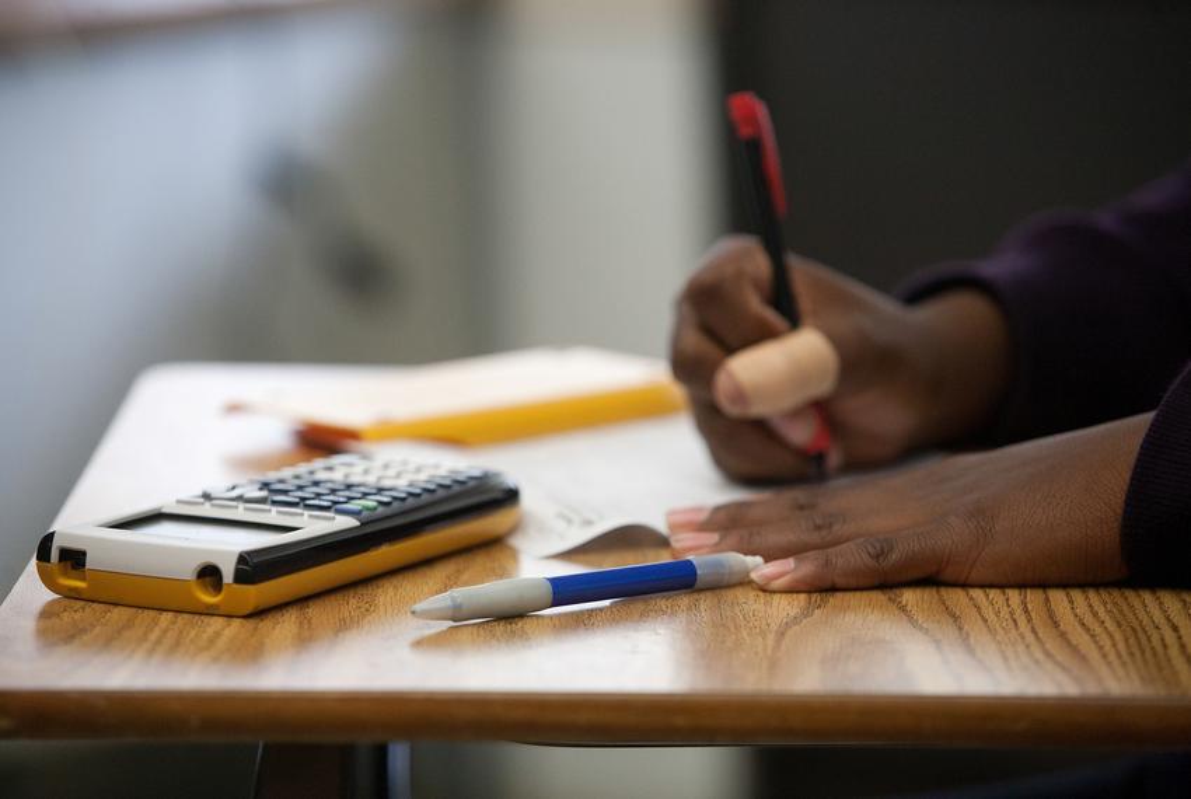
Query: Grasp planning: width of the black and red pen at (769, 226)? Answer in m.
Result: 0.010m
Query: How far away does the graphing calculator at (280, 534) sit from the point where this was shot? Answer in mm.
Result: 724mm
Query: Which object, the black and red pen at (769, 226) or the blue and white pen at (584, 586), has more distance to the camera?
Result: the black and red pen
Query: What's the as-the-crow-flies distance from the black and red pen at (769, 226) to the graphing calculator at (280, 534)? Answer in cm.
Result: 30.1cm
